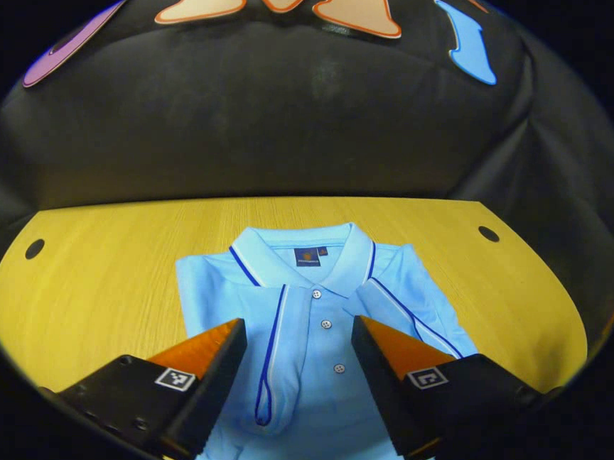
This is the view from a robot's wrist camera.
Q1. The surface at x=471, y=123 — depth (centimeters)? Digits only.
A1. 29.5

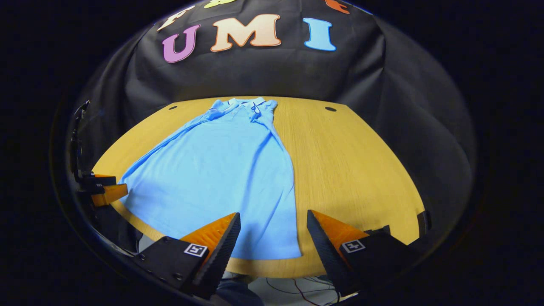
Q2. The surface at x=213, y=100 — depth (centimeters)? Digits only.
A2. 59.5

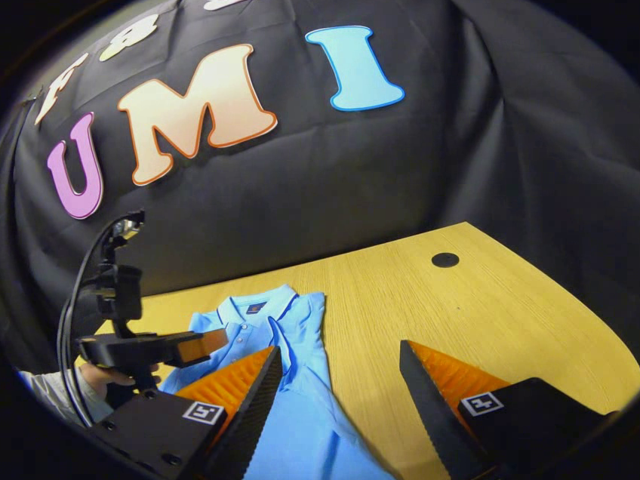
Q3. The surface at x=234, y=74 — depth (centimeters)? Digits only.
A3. 37.2

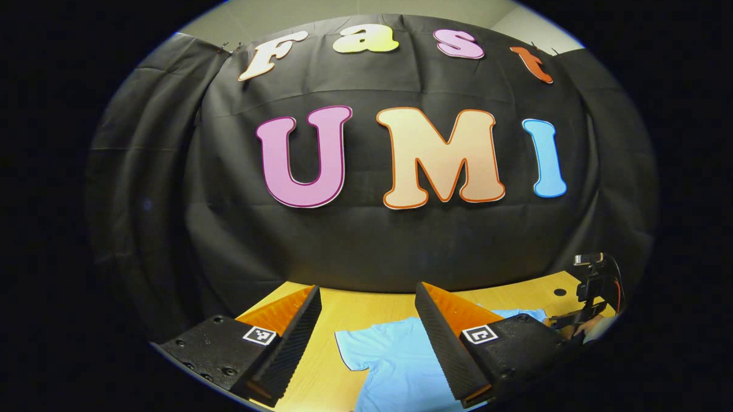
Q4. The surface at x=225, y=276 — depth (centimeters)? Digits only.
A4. 57.7

